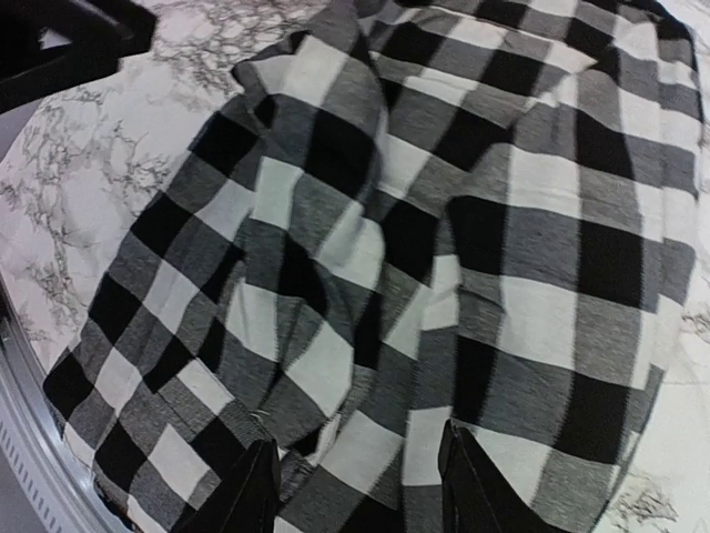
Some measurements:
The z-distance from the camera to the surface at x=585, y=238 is 17 cm.
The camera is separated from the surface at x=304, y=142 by 20 cm.
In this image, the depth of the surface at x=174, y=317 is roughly 24 cm.
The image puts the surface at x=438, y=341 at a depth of 18 cm.
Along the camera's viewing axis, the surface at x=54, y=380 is 23 cm out.
